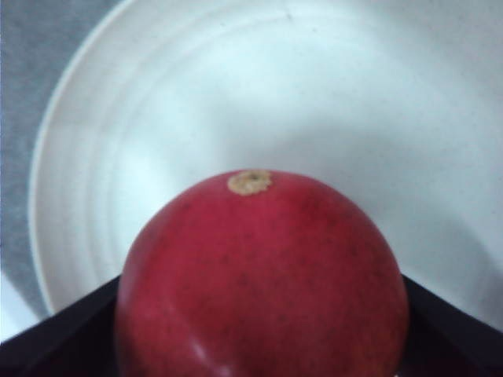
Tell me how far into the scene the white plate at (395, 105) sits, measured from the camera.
130 mm

